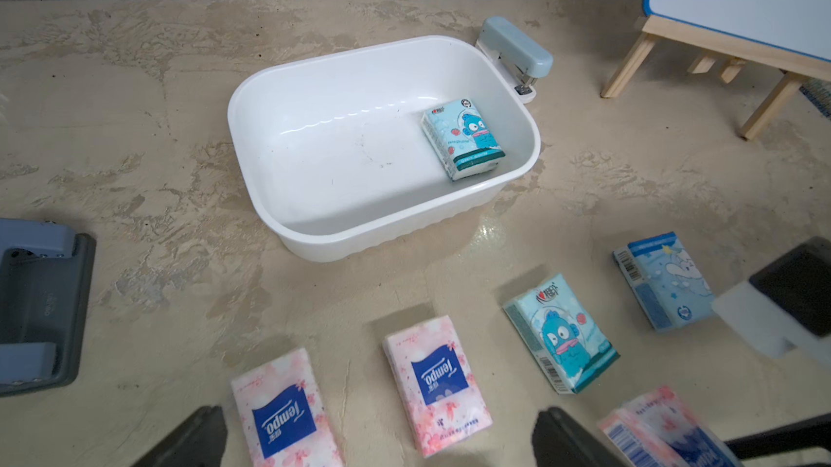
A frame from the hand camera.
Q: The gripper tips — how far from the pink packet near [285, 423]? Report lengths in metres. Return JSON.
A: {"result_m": 0.130}
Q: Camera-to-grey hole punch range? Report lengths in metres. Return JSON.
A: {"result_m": 0.228}
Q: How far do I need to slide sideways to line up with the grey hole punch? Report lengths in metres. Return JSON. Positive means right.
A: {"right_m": -0.258}
